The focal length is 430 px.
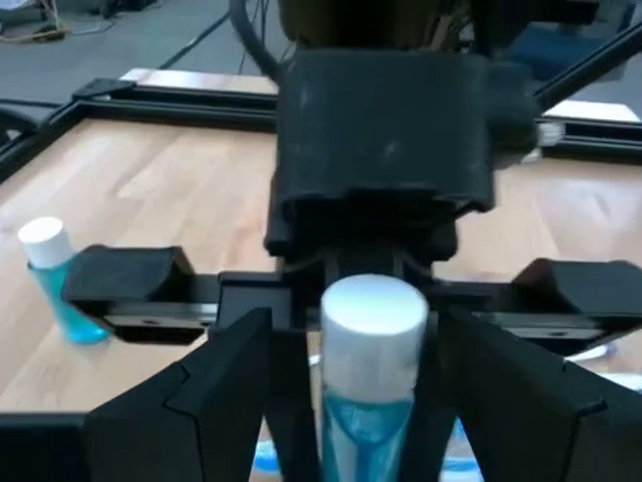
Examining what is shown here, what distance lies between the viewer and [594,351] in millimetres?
284

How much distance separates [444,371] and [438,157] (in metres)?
0.049

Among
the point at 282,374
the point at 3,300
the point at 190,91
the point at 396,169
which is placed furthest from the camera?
the point at 190,91

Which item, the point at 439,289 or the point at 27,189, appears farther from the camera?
the point at 27,189

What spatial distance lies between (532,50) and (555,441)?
1862mm

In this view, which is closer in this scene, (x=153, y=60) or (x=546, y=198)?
(x=546, y=198)

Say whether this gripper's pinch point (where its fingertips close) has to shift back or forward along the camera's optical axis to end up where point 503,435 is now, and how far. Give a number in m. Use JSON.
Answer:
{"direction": "back", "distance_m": 0.032}

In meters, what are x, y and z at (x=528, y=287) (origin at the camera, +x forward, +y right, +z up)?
(0.143, 0.068, -0.015)

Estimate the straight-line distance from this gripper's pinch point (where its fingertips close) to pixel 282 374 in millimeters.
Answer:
29

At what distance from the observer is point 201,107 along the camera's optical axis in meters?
0.534

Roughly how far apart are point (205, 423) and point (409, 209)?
0.064 m

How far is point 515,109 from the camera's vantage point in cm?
9.4

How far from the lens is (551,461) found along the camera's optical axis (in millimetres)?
64

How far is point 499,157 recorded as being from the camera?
0.098 metres

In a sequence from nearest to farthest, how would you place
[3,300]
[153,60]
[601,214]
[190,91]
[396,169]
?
[396,169]
[3,300]
[601,214]
[190,91]
[153,60]

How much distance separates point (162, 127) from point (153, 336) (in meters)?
0.427

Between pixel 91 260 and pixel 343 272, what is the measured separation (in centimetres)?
7.7

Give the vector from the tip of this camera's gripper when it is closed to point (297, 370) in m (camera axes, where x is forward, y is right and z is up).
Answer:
(0.014, -0.015, -0.017)

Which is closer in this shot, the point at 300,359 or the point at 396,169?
the point at 396,169

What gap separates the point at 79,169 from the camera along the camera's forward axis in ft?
1.469

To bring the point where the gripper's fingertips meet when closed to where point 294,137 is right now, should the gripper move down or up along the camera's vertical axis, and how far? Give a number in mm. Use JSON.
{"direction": "up", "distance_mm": 42}

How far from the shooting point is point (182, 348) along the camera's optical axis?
0.284 metres

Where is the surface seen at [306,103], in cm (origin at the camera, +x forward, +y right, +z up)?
(9.1, -0.3, 2.9)

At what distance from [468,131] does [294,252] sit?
0.063m

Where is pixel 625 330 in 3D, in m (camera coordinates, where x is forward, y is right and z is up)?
(0.135, 0.095, -0.028)

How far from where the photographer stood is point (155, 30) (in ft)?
12.512

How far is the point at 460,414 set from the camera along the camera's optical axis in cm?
9.4
